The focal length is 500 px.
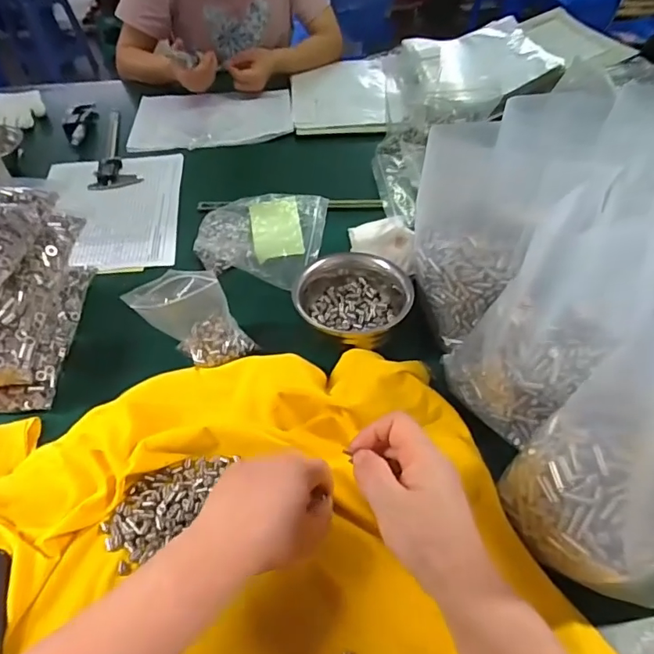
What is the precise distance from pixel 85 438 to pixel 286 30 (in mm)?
1020

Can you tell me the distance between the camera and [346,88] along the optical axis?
1.02 meters

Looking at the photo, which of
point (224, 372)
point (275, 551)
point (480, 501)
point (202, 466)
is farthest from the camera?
point (224, 372)

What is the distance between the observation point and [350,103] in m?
0.99

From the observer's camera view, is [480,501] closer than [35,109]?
Yes

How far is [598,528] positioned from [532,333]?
0.515 feet

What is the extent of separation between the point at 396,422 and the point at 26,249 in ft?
1.35

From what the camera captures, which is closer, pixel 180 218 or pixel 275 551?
pixel 275 551

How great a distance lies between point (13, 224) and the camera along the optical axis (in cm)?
49.3

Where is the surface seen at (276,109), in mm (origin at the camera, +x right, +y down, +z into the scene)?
(-96, -415, 951)

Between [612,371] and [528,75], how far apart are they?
674mm

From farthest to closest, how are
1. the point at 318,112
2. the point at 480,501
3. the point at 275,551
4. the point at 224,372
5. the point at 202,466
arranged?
the point at 318,112 > the point at 224,372 > the point at 202,466 > the point at 480,501 > the point at 275,551

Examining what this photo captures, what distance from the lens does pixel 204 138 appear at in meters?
0.86

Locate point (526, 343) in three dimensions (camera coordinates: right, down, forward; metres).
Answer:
(0.166, 0.014, 0.414)

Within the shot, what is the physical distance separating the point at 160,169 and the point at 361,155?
1.099 ft

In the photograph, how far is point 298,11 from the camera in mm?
1096

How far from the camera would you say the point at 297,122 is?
3.002 ft

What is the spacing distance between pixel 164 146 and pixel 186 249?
0.981 feet

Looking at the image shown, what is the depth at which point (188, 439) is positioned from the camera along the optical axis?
0.44 metres

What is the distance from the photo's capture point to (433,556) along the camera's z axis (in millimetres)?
282

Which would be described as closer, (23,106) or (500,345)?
(500,345)

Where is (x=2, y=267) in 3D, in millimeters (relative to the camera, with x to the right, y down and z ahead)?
(-302, -56, 464)

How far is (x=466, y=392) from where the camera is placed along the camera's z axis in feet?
1.53
